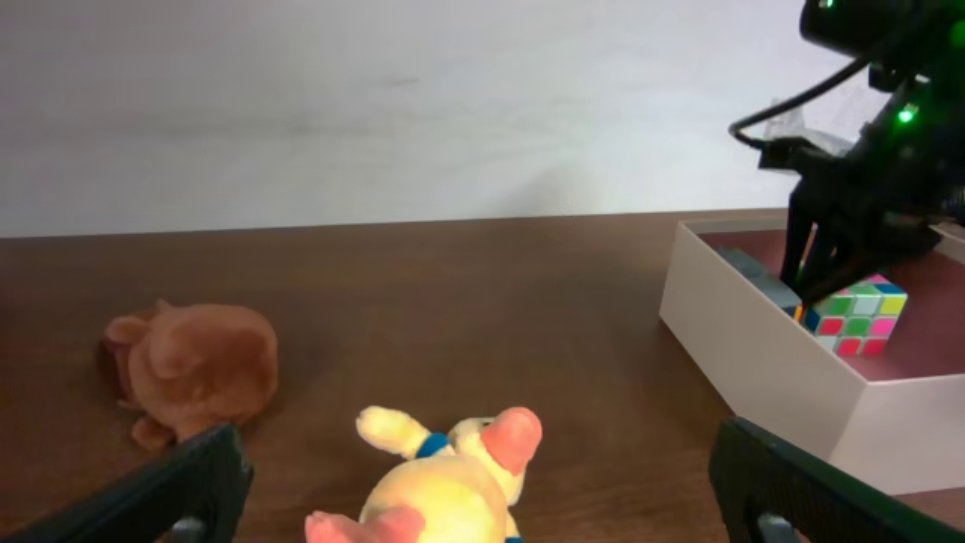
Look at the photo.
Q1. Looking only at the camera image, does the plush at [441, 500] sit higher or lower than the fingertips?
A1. lower

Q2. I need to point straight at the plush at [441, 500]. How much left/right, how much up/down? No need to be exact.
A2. 0.02 metres to the left, 0.10 metres down

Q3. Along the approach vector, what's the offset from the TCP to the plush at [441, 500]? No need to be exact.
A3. approximately 0.07 metres

